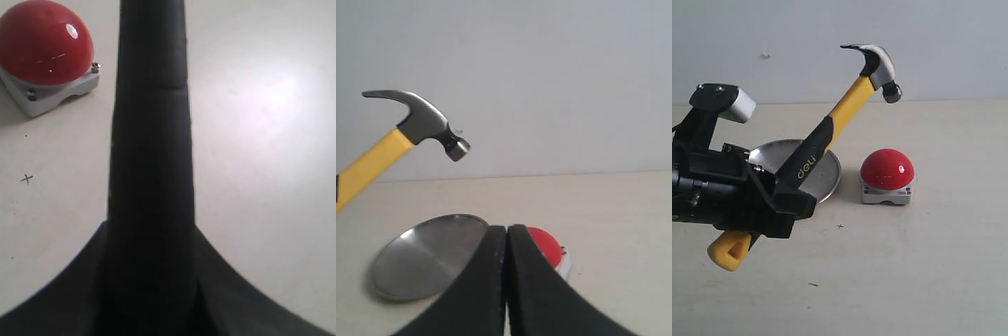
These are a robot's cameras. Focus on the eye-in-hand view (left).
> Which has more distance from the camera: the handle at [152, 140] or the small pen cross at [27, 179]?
the small pen cross
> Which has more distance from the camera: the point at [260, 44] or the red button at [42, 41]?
the point at [260, 44]
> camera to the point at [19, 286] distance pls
25.4 cm
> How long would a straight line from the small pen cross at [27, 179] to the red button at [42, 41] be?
11.8 cm
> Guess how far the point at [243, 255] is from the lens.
33.7 cm
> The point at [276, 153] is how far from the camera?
41.6 cm
